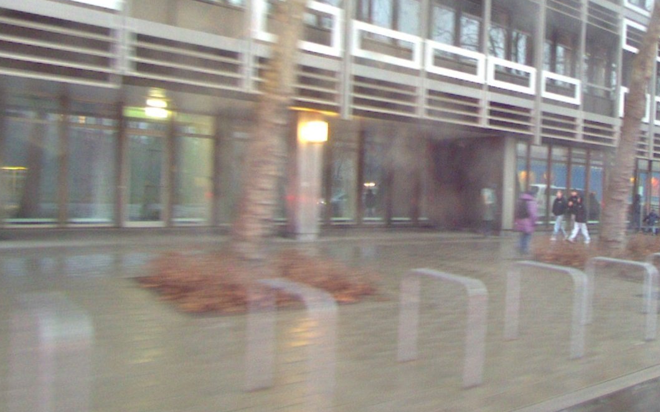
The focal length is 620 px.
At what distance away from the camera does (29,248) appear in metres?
12.3

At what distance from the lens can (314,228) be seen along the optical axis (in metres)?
16.2

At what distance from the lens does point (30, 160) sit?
18.5 metres

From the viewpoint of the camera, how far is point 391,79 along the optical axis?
15496 millimetres

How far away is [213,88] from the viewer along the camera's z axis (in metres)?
14.1

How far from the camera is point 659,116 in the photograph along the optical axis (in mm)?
23514

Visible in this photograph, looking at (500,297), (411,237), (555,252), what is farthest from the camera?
(411,237)

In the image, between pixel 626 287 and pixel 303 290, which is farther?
pixel 626 287

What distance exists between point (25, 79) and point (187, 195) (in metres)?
6.45

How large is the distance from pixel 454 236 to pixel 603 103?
9.49m

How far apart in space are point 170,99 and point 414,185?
880 cm

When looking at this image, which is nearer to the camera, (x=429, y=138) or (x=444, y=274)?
(x=444, y=274)

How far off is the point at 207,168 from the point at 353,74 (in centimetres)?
498

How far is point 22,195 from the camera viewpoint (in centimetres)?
1955

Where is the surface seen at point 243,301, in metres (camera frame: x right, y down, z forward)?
(-1.03, 1.13, 7.84)

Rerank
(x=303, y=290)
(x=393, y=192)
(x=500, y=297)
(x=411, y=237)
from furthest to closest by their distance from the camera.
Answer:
(x=393, y=192)
(x=411, y=237)
(x=500, y=297)
(x=303, y=290)

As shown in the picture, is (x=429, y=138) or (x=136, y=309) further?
(x=429, y=138)

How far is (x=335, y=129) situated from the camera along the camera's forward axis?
19.7 metres

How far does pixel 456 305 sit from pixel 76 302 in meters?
4.62

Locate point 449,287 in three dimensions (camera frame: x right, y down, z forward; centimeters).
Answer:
(190, 124, 964)

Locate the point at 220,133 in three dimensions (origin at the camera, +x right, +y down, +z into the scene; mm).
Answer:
(-2930, -1907, 17541)

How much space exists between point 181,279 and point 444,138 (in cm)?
1545

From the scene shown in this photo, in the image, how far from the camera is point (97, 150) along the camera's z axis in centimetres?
1638
